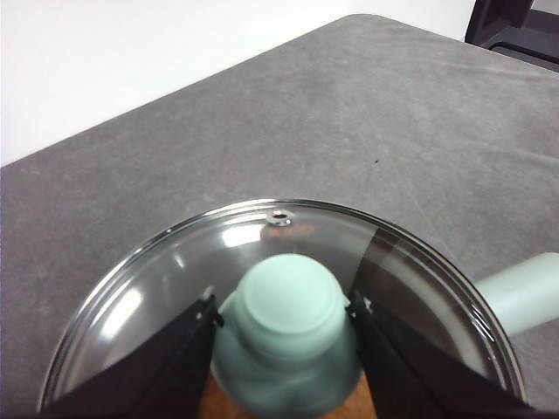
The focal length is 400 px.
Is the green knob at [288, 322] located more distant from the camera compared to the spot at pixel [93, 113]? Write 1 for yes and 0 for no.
0
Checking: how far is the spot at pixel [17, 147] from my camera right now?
43.7 centimeters.
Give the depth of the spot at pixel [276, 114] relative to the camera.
51.7 centimeters.
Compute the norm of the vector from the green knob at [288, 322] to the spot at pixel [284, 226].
9.5 centimeters.
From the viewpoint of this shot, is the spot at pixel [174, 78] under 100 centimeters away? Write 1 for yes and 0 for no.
1
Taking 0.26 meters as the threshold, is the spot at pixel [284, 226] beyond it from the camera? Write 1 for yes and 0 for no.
0
